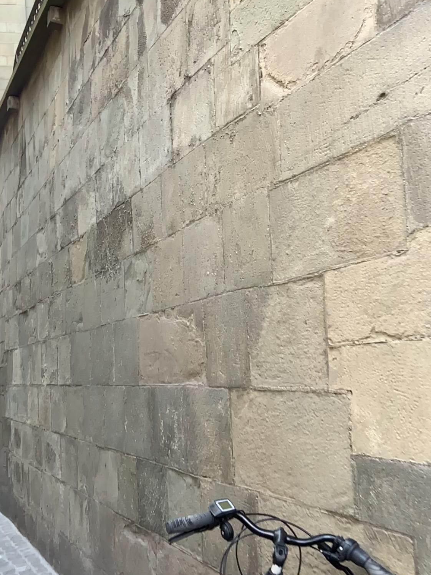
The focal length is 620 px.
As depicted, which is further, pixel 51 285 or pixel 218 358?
pixel 51 285

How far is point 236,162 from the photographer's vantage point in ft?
7.44

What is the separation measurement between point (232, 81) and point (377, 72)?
767 millimetres

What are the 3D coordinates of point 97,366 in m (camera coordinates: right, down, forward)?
(-0.71, 0.47, 3.70)

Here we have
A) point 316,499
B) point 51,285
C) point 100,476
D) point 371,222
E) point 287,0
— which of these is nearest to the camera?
point 371,222

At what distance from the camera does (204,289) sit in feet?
8.09

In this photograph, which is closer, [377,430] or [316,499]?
[377,430]

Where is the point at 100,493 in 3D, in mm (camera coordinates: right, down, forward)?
(-671, 1201, 3581)

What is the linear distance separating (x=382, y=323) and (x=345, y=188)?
1.35 feet

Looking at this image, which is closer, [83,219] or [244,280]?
[244,280]

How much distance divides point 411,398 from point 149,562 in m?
1.89

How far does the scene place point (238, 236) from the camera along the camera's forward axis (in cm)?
223

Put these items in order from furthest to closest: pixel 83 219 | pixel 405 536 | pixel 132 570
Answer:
pixel 83 219 > pixel 132 570 > pixel 405 536

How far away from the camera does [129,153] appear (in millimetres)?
3206

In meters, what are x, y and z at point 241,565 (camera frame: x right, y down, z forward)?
(0.09, 0.97, 2.14)

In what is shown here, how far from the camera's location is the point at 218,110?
2.40 metres

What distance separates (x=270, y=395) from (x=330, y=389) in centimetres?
31

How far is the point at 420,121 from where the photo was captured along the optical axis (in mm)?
1523

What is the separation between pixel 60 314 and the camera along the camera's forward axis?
4486 millimetres

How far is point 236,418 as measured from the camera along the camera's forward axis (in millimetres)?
2213

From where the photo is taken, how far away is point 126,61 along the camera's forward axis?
130 inches

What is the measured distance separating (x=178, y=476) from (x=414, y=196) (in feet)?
5.43

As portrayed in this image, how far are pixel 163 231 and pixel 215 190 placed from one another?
52 cm
